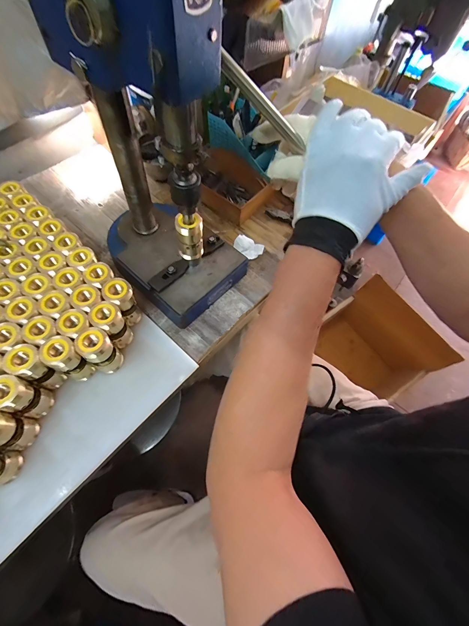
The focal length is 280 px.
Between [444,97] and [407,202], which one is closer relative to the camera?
[407,202]

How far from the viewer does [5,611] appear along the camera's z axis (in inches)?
30.60

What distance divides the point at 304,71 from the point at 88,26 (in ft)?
4.586

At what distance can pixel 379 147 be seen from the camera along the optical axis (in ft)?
0.914

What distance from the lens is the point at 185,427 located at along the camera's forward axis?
1.076m

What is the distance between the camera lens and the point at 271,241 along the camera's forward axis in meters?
0.606

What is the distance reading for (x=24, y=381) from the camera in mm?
357

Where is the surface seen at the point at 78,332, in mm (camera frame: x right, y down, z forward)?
(-218, 27, 386)

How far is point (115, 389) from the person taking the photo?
0.434 metres

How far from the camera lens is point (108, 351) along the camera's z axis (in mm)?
393

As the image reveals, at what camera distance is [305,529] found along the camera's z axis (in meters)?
0.210

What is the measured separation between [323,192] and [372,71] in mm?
1567

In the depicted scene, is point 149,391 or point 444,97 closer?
point 149,391

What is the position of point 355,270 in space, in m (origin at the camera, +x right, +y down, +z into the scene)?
(0.450, -0.158, 1.026)

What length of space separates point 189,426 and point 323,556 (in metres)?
0.946

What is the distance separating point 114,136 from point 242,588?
0.490m

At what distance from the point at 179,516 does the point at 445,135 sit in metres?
2.800

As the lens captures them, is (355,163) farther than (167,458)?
No

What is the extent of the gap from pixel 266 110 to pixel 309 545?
41.1cm

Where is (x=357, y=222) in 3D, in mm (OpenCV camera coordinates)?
(123, -90, 275)

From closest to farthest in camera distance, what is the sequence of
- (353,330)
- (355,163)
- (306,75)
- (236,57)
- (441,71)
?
(355,163), (236,57), (353,330), (306,75), (441,71)

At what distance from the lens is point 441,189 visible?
206.4cm

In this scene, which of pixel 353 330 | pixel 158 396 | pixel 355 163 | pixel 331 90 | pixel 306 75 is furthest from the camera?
pixel 306 75
